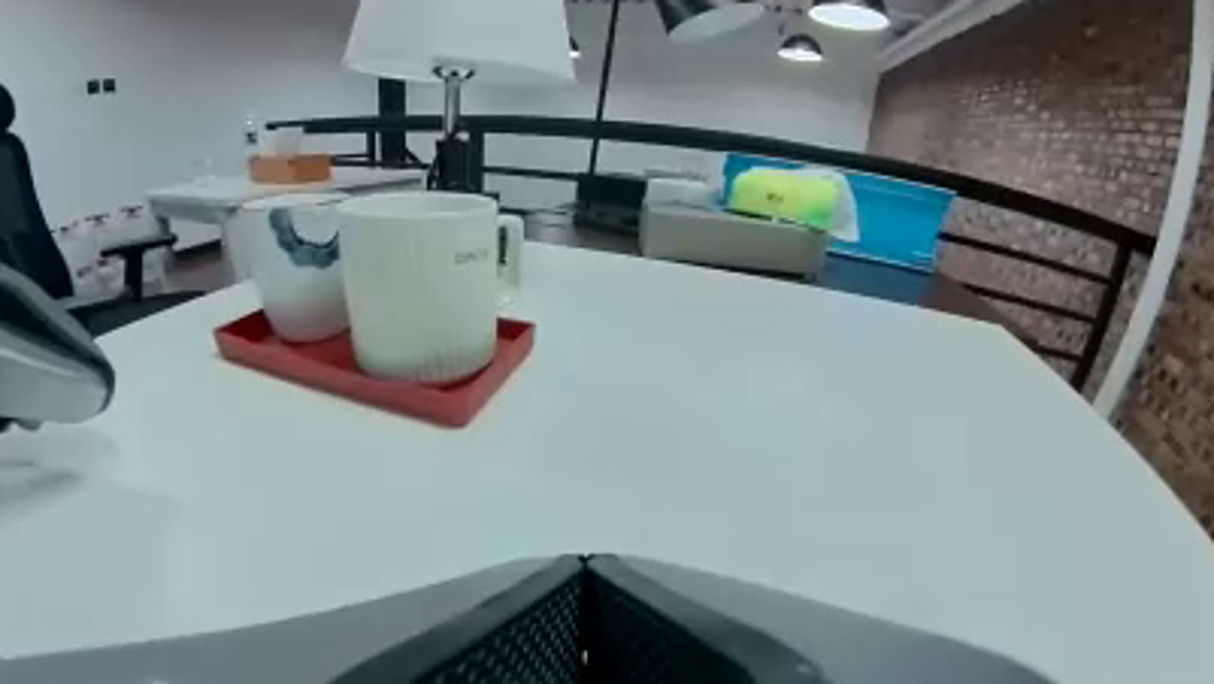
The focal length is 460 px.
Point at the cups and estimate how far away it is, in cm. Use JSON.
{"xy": [425, 286], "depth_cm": 22.0}
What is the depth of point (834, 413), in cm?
26.1
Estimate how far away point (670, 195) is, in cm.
90.5
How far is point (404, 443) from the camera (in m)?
0.21
